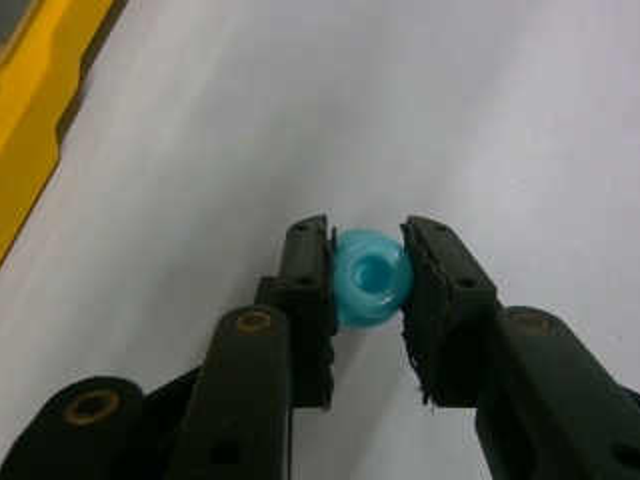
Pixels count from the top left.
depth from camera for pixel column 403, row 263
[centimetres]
9.6 cm
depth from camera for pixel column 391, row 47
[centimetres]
14.6 cm
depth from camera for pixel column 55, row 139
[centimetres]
15.0 cm
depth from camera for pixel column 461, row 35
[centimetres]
14.3 cm
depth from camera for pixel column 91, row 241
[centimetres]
15.2 cm
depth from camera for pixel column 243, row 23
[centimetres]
15.3 cm
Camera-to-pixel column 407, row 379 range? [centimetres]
13.4 cm
